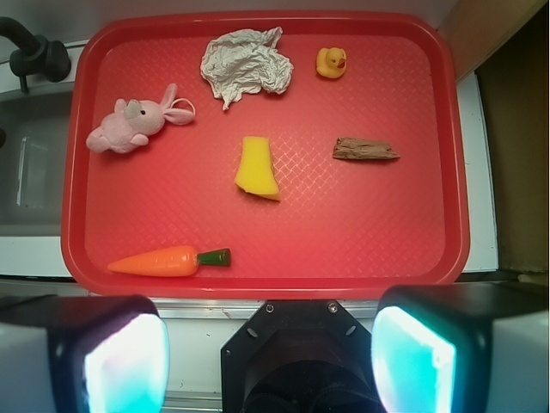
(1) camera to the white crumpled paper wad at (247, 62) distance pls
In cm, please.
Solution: Approximately 28.6 centimetres.
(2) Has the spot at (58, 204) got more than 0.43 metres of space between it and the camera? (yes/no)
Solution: no
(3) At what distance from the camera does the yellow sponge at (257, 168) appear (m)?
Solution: I'd estimate 0.269 metres.
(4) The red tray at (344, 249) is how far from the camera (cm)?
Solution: I'd estimate 28.9 centimetres.
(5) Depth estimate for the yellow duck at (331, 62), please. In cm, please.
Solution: 29.3 centimetres, roughly.
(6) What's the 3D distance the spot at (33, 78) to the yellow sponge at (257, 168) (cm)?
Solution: Looks like 30.7 centimetres.
